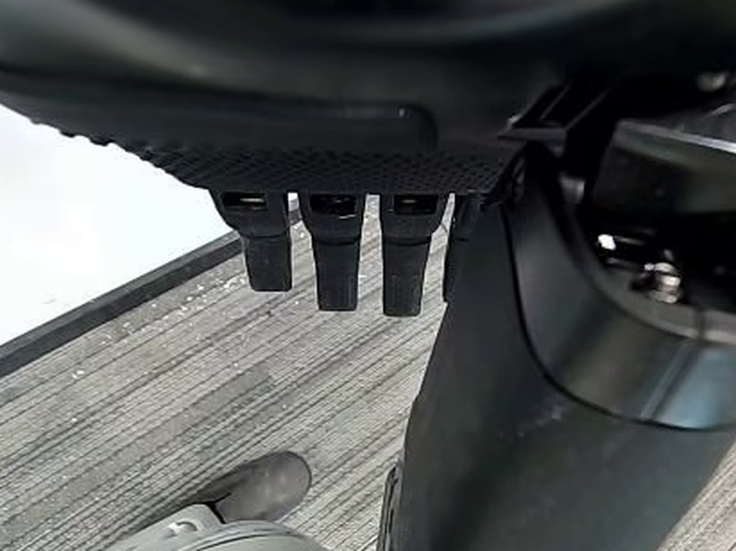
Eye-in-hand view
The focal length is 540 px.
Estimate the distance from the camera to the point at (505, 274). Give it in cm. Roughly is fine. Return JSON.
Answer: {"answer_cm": 6}
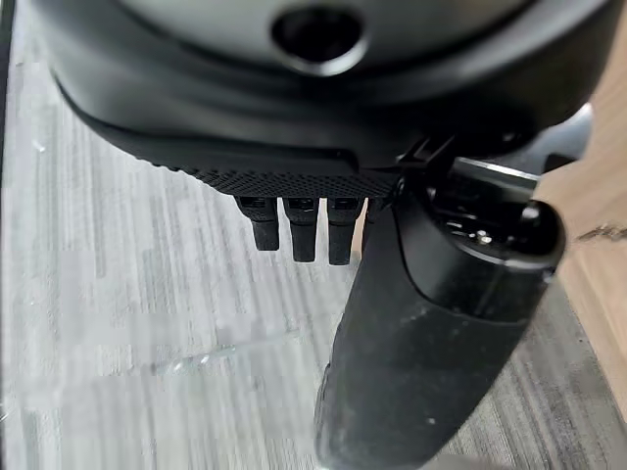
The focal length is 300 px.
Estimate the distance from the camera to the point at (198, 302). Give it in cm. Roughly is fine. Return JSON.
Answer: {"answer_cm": 62}
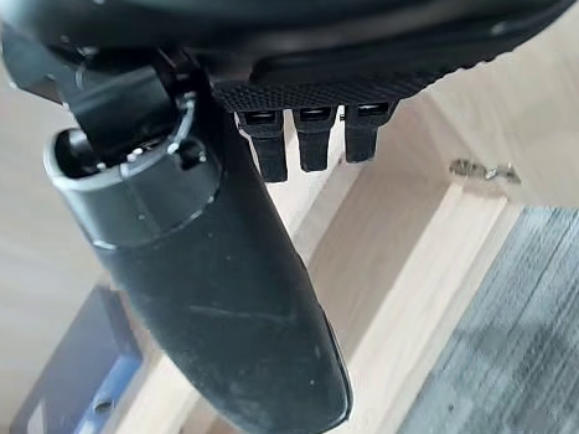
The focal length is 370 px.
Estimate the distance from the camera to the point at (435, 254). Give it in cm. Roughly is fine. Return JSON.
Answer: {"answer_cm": 67}
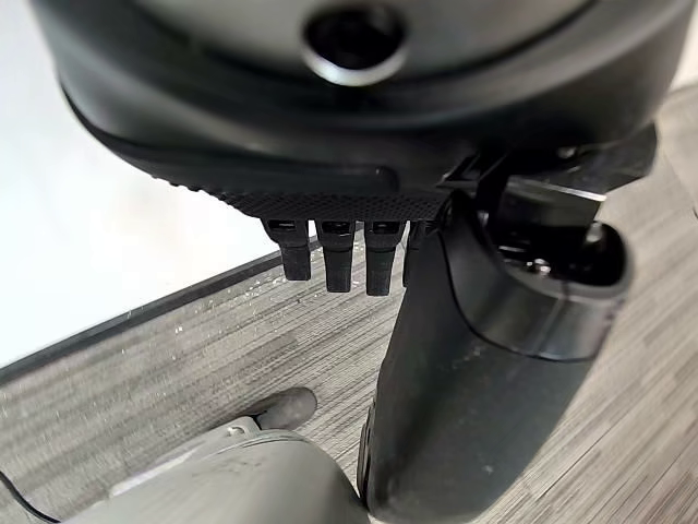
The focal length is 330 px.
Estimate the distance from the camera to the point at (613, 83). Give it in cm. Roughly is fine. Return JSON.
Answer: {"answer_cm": 4}
